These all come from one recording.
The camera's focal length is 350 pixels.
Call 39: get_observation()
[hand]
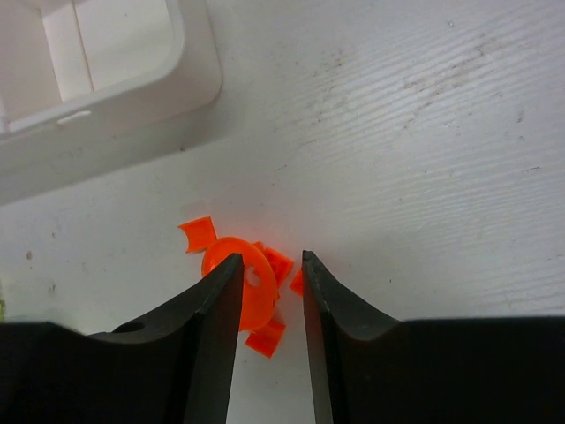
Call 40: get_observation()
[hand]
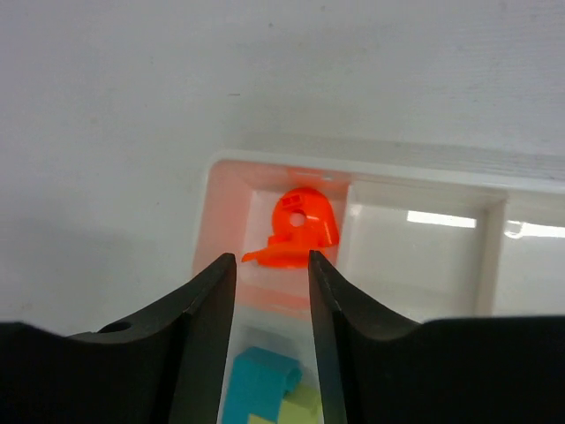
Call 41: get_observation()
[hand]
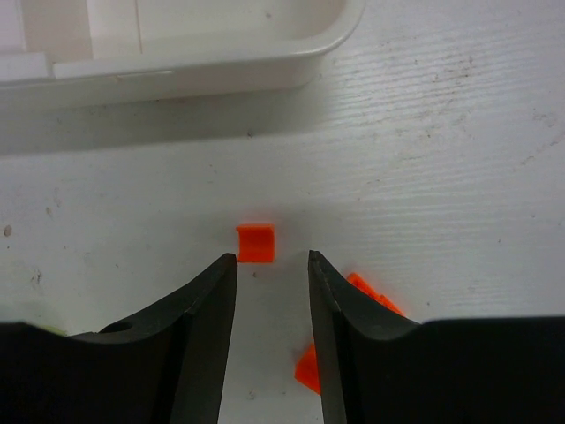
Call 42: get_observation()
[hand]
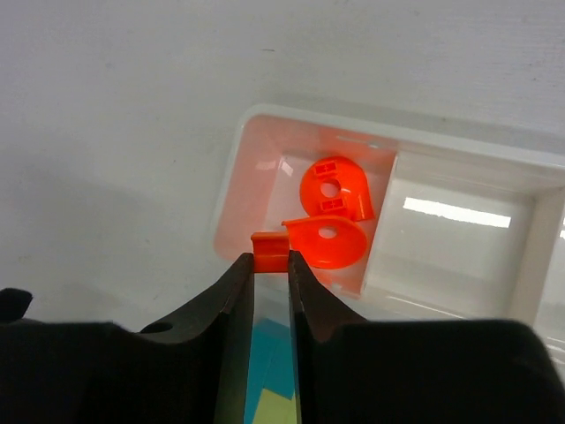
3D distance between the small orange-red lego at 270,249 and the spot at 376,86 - 15.7 centimetres.
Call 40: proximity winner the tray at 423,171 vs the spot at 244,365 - The tray at 423,171.
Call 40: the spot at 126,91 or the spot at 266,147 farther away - The spot at 126,91.
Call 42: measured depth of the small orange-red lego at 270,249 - 15.0 centimetres.
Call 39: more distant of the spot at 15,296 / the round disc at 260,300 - The spot at 15,296.
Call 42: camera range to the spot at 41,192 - 31.7 centimetres.
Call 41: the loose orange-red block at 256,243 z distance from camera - 15.7 centimetres.
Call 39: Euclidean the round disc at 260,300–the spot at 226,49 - 13.0 centimetres.
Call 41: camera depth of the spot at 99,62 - 9.7 centimetres.
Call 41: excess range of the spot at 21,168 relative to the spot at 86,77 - 6.6 centimetres.
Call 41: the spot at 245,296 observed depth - 16.3 centimetres.
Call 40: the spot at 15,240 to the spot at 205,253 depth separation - 12.4 centimetres.
